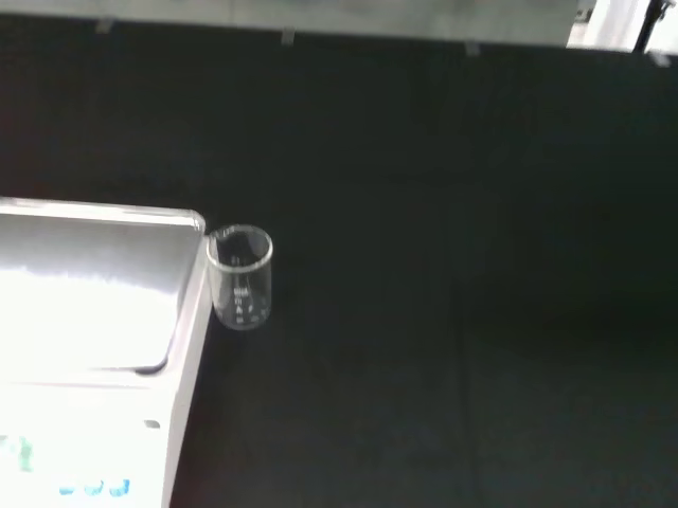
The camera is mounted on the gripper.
Question: Camera distance of the scale seen at [95, 349] (centimeters)? Just the number.
Answer: 44.7

Question: How far away does point [541, 61] sit from the point where this was shot (centimeters)? Just the number.
Answer: 92.9

Question: Quick one: point [556, 297] or point [343, 20], which is farther out from the camera?
Answer: point [343, 20]

Question: Give the 3D distance separating point [385, 248] and the scale seen at [95, 349]. I need it in centimeters. Just the number.
Answer: 29.2

Question: With point [558, 380] as zero, what's the depth of point [385, 248] (centimeters)? Just the number.
Answer: 9.6

Question: Is the separation between point [217, 293] and the camera under 30 cm? Answer yes or no.
Answer: no

Question: How far is point [16, 157] from where the picture was taken (centimeters)? Just the number.
Answer: 69.5

Question: Point [541, 61] is how far from point [558, 380] (centimeters)? Just the number.
Answer: 55.4

